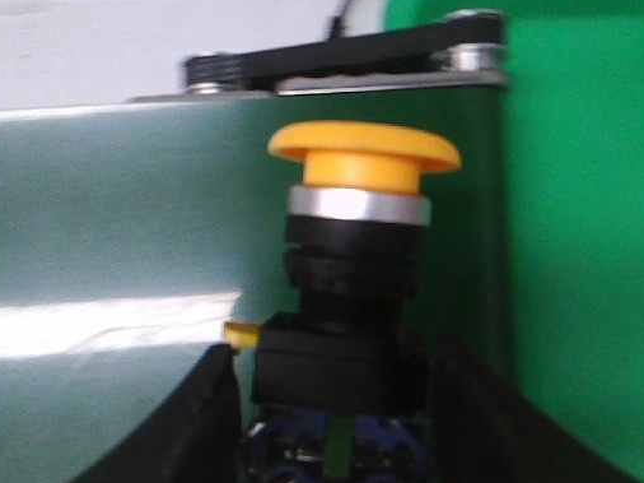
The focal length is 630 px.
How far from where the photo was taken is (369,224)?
11.0 cm

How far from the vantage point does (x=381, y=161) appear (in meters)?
0.114

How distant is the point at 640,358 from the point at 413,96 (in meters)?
0.157

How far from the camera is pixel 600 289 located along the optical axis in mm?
275

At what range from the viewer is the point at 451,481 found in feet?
0.346

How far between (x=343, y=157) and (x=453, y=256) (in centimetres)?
10.4

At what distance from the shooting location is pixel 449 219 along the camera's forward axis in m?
0.209

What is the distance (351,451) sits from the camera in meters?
0.109

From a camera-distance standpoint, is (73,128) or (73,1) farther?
(73,1)

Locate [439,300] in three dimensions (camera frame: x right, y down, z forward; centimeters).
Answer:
(3.9, 1.9, 20.7)

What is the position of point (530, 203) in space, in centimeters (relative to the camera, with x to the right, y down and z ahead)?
(9.3, -1.7, 27.8)

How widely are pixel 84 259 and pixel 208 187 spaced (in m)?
0.045

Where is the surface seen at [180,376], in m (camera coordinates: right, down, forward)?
(-0.045, 0.042, 0.201)

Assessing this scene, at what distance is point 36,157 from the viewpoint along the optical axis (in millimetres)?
204

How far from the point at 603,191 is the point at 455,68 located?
0.359 ft

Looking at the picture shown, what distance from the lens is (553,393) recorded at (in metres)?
0.269

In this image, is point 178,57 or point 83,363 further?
point 178,57

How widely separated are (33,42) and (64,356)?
0.152m

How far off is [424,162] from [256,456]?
61 mm

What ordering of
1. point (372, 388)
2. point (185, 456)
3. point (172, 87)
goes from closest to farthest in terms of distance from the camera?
point (185, 456)
point (372, 388)
point (172, 87)

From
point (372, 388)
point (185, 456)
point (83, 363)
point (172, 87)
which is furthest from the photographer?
point (172, 87)

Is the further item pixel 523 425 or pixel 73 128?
pixel 73 128

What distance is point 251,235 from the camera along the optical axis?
0.675ft
